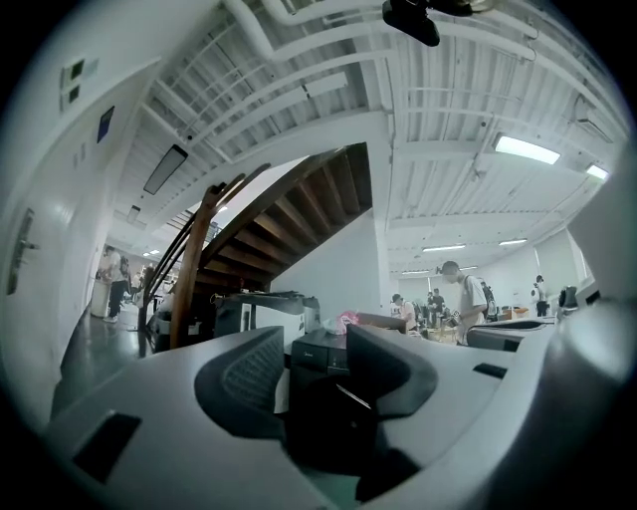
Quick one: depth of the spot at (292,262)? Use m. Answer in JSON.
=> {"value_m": 2.59}
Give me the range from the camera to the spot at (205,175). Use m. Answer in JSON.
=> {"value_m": 1.82}
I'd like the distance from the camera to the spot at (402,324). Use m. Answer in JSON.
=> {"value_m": 1.42}
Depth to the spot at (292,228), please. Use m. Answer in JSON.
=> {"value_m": 2.02}
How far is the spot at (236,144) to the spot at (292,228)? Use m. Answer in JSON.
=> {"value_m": 1.29}
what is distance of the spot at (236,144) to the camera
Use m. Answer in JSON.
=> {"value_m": 1.48}
